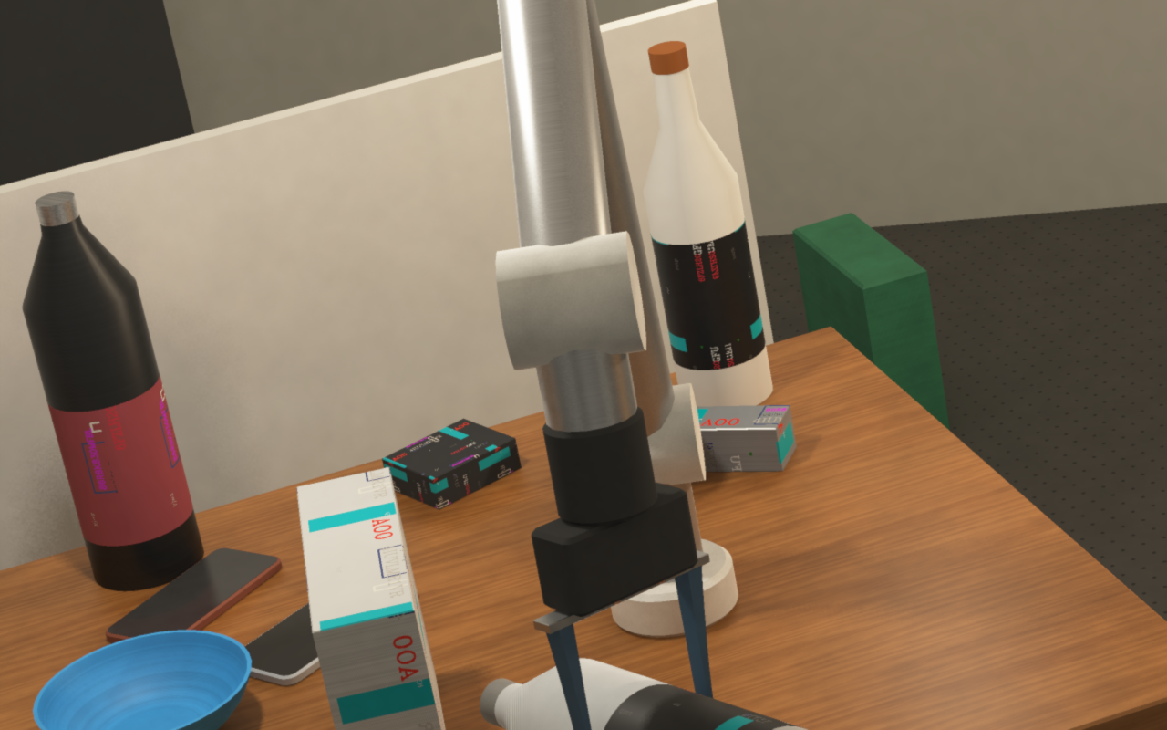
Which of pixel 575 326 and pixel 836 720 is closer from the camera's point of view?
pixel 575 326

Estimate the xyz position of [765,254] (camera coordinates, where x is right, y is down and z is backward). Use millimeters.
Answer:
(272, -165, -4761)

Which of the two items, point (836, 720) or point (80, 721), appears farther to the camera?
point (80, 721)

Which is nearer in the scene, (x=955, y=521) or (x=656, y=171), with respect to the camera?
(x=955, y=521)

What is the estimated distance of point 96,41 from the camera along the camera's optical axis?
3.475m

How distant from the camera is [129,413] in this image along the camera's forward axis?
2.414 metres

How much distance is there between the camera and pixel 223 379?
9.094ft

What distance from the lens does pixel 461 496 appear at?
251.5cm

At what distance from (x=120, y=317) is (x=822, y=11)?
2415 millimetres

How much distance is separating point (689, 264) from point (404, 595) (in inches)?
23.27

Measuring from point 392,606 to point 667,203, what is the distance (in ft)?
1.985

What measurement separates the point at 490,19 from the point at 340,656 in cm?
286.0

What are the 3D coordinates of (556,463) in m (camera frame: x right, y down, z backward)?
(-0.016, 0.057, -1.840)

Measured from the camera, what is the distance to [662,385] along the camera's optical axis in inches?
86.03

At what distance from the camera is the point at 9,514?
9.036 ft

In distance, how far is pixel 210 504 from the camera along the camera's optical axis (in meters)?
2.808

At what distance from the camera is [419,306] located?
9.201ft
